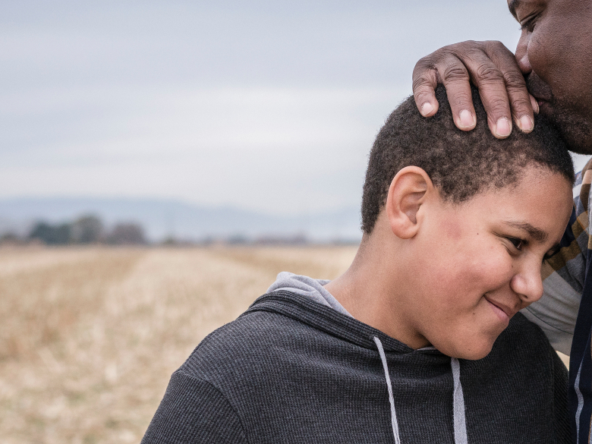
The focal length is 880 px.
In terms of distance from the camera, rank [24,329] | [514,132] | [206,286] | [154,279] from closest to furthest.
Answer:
[514,132] → [24,329] → [206,286] → [154,279]

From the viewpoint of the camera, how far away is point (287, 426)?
5.29 feet

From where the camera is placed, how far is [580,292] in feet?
6.40

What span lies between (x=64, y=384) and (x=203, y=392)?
30.9ft

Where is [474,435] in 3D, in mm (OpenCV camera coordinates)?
(369, 440, 1778)

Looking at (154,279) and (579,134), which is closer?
(579,134)

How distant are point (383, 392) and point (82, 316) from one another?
54.7 ft

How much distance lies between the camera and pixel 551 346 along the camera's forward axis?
208 centimetres

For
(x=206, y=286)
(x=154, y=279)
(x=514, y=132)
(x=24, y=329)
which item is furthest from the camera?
(x=154, y=279)

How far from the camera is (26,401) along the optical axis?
9630 millimetres

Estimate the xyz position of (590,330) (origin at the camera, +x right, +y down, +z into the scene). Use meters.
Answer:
(0.58, 0.21, 1.68)

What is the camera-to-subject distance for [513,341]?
1925mm

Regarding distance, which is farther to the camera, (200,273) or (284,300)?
(200,273)

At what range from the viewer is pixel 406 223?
174 cm

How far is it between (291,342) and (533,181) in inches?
21.9

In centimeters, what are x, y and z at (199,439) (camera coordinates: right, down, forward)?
(-17, 38, 154)

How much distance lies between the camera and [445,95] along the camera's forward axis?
70.0 inches

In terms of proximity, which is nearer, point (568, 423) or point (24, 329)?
point (568, 423)

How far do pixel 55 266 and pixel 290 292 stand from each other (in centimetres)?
4263

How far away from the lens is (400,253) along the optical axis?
177 cm

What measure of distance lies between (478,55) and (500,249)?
0.39 metres

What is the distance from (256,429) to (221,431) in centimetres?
7

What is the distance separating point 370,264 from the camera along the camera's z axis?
6.05 ft
